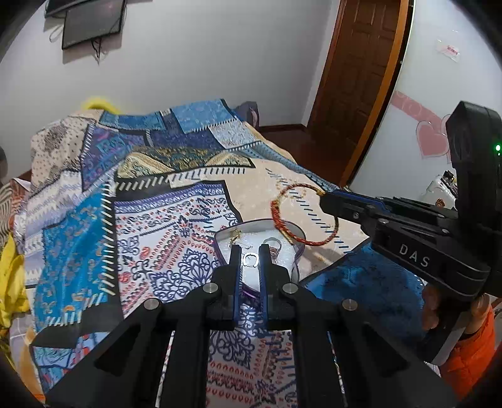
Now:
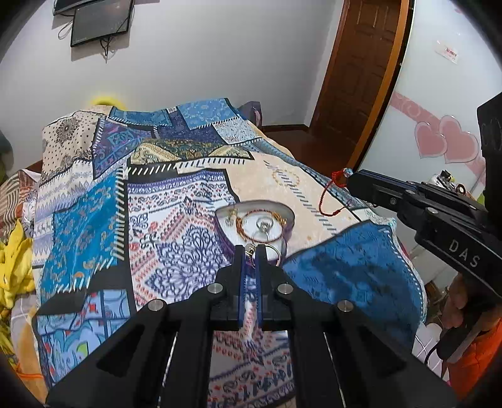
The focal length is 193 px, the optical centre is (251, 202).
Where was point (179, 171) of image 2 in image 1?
[172, 185]
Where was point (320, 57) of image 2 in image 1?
[317, 55]
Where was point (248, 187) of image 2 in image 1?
[250, 201]
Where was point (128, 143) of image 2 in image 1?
[117, 151]
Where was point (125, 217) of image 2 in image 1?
[114, 241]
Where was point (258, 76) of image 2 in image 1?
[254, 75]
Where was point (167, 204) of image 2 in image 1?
[160, 225]
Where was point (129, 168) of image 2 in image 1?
[116, 183]
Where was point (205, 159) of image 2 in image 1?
[201, 170]
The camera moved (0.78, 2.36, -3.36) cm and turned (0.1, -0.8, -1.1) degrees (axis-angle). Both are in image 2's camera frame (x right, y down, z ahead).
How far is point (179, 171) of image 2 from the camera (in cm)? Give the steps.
Same point in image 1: (172, 185)
Lens distortion: too large to triangulate
Depth by eye ≈ 29.4 cm
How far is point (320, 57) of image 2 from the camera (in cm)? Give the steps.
Same point in image 1: (317, 55)
Lens distortion: too large to triangulate
Depth by eye ≈ 152.1 cm
